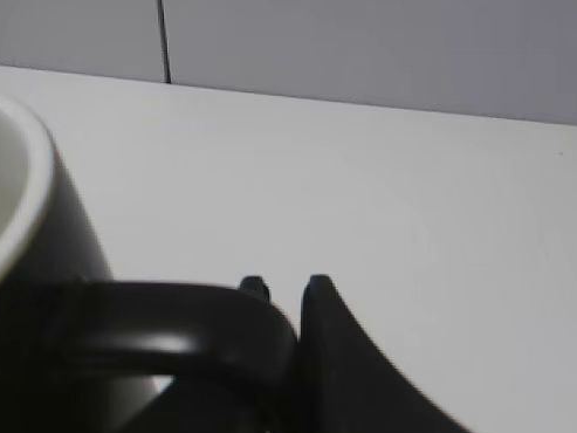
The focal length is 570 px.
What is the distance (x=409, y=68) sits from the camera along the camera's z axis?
0.361 meters

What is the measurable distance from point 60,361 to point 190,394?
0.017 meters

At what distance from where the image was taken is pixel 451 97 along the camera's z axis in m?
0.369

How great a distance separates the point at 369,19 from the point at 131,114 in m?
0.158

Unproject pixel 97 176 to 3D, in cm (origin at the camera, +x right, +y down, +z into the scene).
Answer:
(-10.2, -2.2, 30.8)

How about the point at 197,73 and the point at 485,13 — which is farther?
the point at 197,73

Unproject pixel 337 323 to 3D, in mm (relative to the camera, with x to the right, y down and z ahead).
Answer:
(8, 18, 97)

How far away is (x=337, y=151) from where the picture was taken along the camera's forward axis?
0.332 meters

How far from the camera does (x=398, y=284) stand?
9.93 inches

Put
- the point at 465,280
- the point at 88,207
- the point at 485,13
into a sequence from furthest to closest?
the point at 485,13
the point at 88,207
the point at 465,280

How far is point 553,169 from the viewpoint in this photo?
32.2 centimetres

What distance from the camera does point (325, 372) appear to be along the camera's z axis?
84 millimetres

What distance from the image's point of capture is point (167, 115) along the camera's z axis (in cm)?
36.0

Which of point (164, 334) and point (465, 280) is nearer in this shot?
point (164, 334)

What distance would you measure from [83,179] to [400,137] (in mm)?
183

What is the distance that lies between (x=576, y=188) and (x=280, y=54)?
193 mm

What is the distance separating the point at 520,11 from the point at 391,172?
0.394 feet

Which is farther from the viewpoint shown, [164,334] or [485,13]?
[485,13]

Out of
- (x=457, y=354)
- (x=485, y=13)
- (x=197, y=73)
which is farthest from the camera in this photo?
(x=197, y=73)

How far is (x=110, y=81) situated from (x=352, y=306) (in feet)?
0.827

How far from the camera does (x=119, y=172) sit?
310 millimetres

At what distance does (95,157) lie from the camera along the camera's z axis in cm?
32.1

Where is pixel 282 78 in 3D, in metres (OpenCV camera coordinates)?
(-0.004, -0.092, 0.380)
